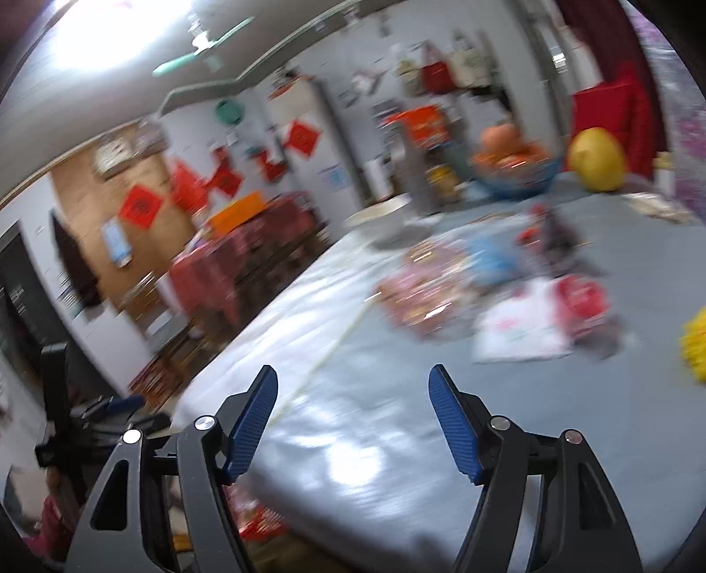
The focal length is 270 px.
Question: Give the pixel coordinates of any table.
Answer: [353, 462]

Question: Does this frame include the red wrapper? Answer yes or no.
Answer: Yes.

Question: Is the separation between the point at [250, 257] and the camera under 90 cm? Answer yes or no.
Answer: No.

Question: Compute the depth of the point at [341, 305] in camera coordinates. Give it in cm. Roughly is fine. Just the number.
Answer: 35

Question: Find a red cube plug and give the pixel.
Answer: Not visible.

